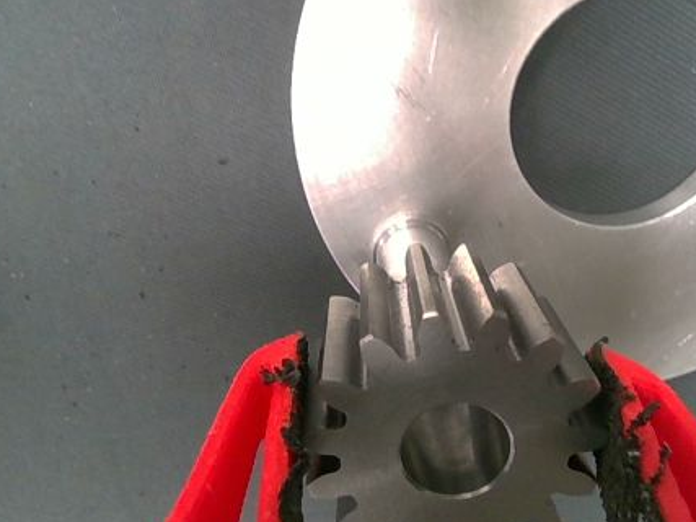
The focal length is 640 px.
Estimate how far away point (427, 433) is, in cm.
9.1
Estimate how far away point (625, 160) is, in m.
0.14
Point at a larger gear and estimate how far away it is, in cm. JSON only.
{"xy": [455, 382], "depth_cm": 8.1}
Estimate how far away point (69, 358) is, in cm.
14.7
